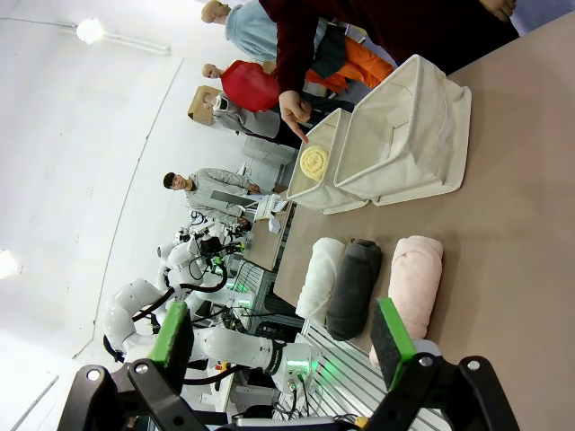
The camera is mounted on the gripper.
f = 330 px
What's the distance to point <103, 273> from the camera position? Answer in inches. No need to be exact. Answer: The camera is 161 inches from point <103, 273>.
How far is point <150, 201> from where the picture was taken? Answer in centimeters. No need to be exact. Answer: 435 centimeters from the camera.
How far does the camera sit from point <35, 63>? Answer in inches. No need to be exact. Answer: I'd estimate 141 inches.
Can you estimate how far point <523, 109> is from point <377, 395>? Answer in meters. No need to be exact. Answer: Around 0.70 meters, point to point.
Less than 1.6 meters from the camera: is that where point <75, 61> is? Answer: No
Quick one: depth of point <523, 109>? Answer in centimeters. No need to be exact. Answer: I'd estimate 39 centimeters.
